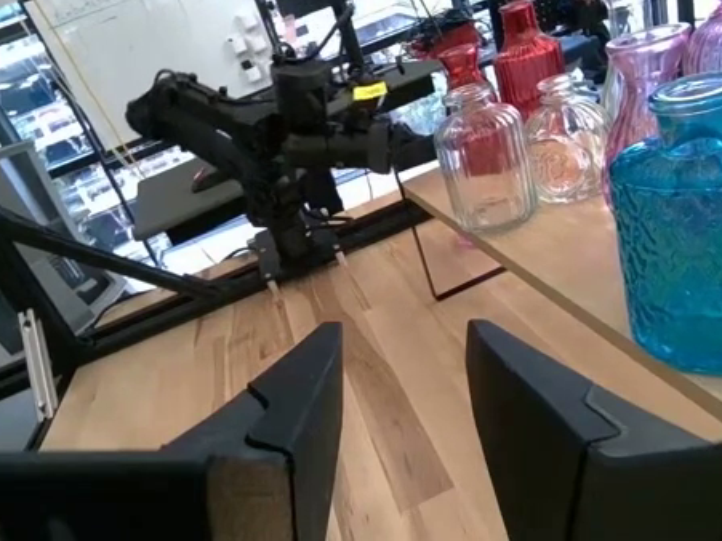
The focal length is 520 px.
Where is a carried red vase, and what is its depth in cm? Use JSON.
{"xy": [530, 60], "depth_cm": 43.9}
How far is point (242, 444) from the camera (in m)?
0.059
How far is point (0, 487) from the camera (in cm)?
3.5
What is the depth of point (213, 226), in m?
1.077
